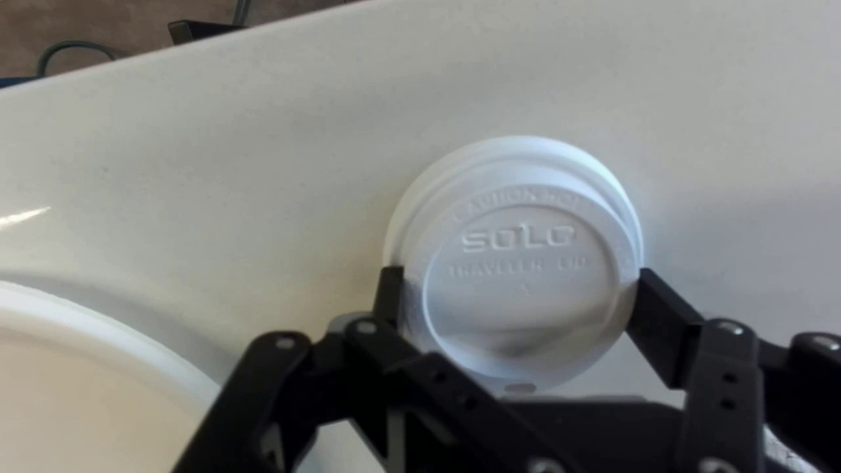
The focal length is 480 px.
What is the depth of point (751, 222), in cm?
16.6
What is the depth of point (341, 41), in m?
0.142
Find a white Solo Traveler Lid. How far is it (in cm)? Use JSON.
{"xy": [519, 263], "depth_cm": 14.9}
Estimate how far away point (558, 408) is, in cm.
9.4
